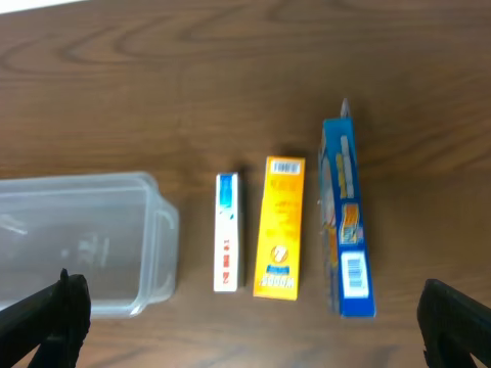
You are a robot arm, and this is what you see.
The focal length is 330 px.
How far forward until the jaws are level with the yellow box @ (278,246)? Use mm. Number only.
194

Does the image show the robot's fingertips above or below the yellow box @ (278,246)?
below

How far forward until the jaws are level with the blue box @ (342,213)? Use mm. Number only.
169

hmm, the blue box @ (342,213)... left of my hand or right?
right

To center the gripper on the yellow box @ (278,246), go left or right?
right

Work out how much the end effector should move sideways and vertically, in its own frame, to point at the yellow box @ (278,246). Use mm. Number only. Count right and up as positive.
(23, -118)

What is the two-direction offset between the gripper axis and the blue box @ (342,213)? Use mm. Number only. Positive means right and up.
(72, -66)

